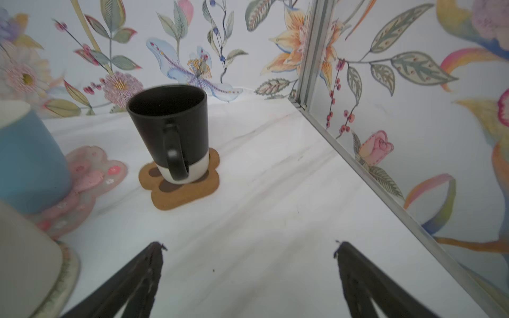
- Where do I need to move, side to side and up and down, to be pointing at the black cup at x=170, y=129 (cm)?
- left by 7.6 cm, up by 2.4 cm
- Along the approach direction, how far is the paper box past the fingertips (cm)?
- not visible
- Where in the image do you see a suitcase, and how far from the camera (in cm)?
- not found
